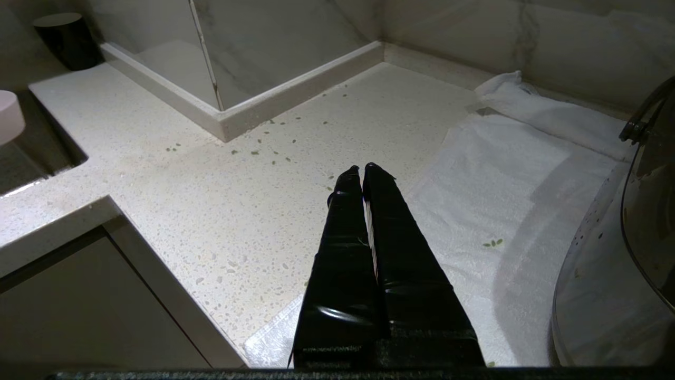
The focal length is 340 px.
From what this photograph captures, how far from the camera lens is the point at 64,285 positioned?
495mm

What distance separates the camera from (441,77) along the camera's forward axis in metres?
0.678

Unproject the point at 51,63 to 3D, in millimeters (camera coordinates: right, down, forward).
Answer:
(-648, -296, 797)

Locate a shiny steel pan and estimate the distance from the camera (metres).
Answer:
(607, 274), 0.199 metres

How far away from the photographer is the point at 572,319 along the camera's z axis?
0.227 m

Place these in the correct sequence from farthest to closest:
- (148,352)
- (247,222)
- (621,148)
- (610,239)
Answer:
(148,352), (621,148), (247,222), (610,239)

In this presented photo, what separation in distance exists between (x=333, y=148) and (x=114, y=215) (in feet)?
1.072

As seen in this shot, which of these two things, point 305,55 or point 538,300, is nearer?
point 538,300

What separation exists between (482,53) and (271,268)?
0.537m

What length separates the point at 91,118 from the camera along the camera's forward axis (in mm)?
612

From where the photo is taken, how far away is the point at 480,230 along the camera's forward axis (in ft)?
1.292

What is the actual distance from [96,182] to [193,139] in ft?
0.479

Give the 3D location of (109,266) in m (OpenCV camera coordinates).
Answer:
(-0.346, 0.115, 0.533)

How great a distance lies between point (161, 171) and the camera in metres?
0.499

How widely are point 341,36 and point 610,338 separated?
61.6 centimetres

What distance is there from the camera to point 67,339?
0.539m

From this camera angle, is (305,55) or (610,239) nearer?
(610,239)

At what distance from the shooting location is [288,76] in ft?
1.974
